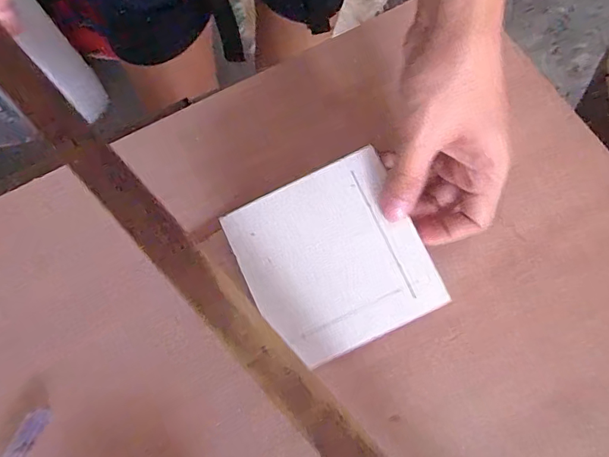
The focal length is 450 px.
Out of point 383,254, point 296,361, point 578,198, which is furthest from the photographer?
point 578,198

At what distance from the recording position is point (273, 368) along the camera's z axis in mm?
240

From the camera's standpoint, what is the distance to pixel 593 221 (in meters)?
0.317

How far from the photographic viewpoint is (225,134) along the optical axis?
351 millimetres

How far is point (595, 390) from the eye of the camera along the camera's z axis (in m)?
0.288

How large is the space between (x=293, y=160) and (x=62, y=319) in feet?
0.657

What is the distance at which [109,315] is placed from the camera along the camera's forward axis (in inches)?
12.64

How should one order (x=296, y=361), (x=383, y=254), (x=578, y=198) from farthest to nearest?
(x=578, y=198)
(x=383, y=254)
(x=296, y=361)

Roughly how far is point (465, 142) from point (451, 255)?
99 mm

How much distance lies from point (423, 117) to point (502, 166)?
5.6 cm

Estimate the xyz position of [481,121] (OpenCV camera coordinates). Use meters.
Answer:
(0.095, -0.058, 0.237)

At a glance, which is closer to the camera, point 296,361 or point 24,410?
point 296,361

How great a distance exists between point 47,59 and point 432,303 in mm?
292

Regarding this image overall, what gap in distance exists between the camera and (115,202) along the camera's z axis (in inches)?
10.20

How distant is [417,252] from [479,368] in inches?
3.70

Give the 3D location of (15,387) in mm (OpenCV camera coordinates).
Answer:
(-189, 104, 306)

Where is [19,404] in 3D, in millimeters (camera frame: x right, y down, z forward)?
(-183, 113, 301)

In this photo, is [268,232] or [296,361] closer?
[296,361]

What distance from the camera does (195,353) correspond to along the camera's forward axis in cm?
30.9

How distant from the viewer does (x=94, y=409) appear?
0.973ft

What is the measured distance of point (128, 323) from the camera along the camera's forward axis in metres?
0.317

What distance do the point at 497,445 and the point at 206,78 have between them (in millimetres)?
545

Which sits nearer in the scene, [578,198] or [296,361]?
[296,361]
